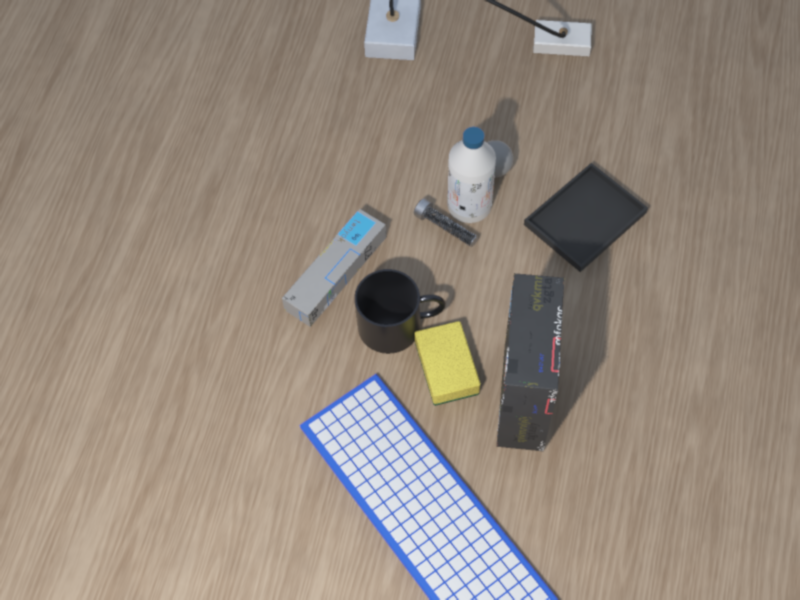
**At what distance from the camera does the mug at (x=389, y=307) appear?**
5.6 feet.

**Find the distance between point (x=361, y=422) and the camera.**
5.3 feet.

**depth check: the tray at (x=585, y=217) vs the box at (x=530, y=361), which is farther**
The tray.

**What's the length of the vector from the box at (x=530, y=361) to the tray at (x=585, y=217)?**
1.3 feet.

